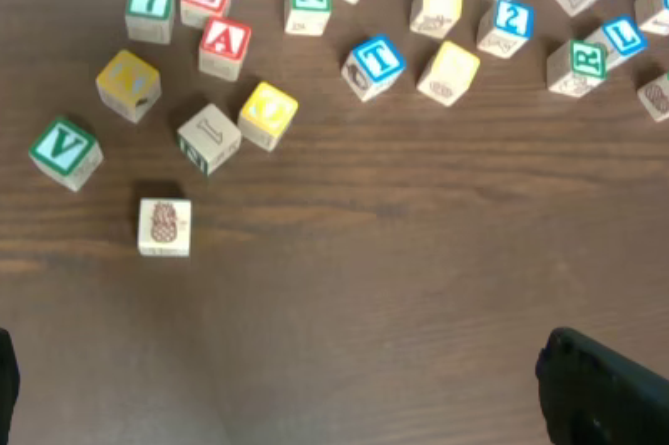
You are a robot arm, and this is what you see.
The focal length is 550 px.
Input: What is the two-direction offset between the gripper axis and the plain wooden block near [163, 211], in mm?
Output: Left: 66 millimeters / down: 95 millimeters.
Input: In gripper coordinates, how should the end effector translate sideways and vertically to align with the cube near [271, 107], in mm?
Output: Left: 1 millimeter / down: 51 millimeters.
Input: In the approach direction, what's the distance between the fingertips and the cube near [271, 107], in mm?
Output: 270 millimeters.
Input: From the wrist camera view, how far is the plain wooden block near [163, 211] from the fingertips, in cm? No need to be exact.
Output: 24 centimeters.
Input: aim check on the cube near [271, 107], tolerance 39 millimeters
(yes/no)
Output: No.
